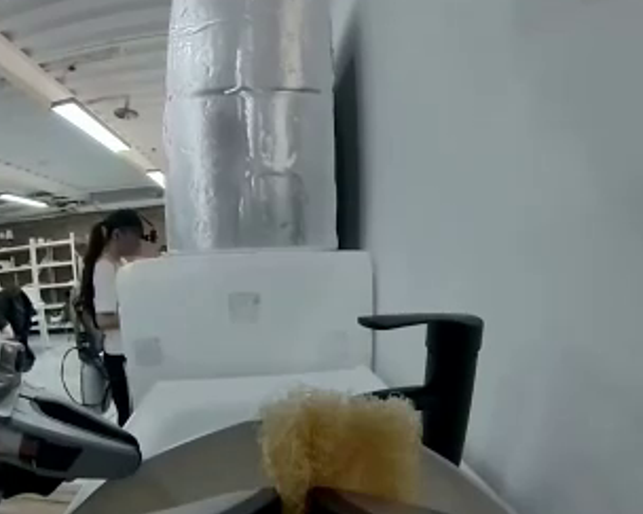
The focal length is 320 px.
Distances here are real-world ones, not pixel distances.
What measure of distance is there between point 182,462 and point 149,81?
309.6 cm

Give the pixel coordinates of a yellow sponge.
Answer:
(339, 443)

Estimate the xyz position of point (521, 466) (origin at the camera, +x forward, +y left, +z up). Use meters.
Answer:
(0.231, -0.195, -0.186)

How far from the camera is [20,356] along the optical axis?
0.174 m

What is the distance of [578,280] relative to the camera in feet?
0.706

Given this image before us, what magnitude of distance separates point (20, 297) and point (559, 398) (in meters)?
3.817

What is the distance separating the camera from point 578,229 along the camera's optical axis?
0.219 m

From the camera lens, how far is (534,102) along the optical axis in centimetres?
26.3

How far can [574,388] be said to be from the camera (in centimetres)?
20.1

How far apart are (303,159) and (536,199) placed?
19.16 inches

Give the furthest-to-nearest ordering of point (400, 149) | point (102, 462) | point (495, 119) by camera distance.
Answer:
point (400, 149) → point (495, 119) → point (102, 462)

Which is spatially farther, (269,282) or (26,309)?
(26,309)

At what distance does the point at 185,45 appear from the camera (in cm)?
63.7

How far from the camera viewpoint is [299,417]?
0.099 metres

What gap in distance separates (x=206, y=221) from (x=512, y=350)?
0.574 metres

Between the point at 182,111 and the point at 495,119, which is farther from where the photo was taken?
the point at 182,111

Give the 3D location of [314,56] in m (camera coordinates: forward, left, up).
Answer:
(0.681, 0.011, 0.450)

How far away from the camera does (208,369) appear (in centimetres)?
55.9
